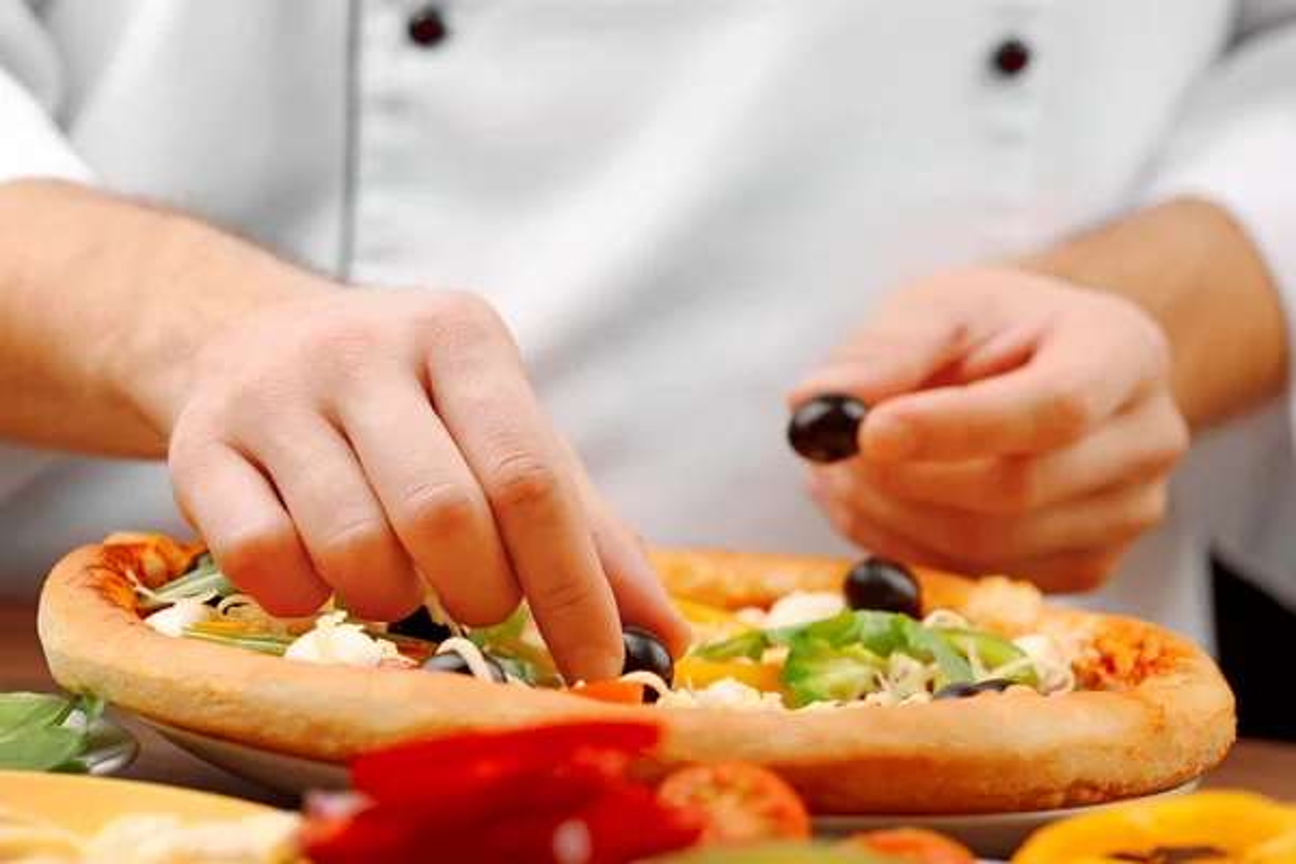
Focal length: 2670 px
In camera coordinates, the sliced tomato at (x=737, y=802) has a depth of 59.1 cm.
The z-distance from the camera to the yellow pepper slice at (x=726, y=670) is 85.0 cm.
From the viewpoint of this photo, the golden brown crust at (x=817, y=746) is 66.9 cm away.
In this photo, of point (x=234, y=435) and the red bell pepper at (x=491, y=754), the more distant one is point (x=234, y=435).
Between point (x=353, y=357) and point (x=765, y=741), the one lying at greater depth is point (x=353, y=357).
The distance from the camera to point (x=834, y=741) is 67.1 cm.
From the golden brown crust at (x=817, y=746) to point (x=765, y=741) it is 1.4 cm.
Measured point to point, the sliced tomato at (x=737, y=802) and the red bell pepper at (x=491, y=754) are 6.1 cm apart.
